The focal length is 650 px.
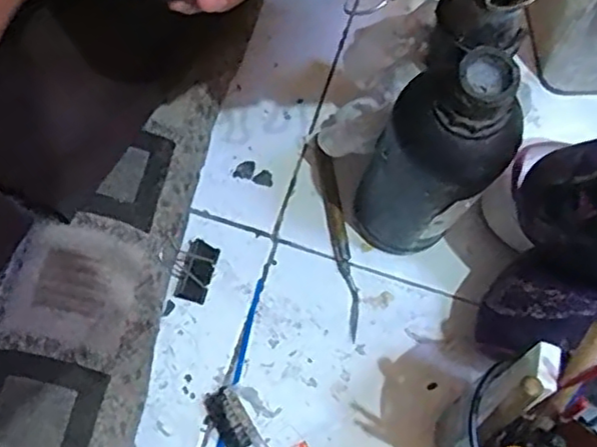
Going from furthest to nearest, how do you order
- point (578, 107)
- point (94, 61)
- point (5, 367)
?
point (578, 107) → point (94, 61) → point (5, 367)

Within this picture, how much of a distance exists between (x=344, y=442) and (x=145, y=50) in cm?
28.9

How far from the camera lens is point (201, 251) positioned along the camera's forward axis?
1.459 ft

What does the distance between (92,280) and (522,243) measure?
28.4 cm

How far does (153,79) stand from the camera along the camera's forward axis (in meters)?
0.439

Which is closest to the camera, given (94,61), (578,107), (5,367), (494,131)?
(494,131)

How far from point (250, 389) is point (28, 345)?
14.0 centimetres

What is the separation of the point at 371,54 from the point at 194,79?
0.400 feet

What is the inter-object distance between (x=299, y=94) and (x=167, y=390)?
0.789 feet

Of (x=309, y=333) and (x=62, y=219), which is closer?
(x=62, y=219)

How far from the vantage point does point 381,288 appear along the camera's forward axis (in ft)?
1.482

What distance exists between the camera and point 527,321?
0.383 meters

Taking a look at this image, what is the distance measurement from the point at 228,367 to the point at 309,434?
0.222 feet

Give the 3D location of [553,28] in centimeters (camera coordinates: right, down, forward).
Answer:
(17.9, -13.7, 47.3)

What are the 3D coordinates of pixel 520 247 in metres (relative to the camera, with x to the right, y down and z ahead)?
(0.152, 0.017, 0.452)

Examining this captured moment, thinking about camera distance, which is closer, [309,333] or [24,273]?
[24,273]

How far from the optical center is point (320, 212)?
46.9 centimetres

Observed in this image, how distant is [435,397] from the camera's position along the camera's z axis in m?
0.427

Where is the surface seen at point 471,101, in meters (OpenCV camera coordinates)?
(0.078, -0.055, 0.303)

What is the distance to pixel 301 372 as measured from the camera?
430 millimetres

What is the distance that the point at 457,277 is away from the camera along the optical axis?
1.508 feet

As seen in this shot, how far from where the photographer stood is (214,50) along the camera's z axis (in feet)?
1.542

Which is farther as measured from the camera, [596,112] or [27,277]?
[596,112]
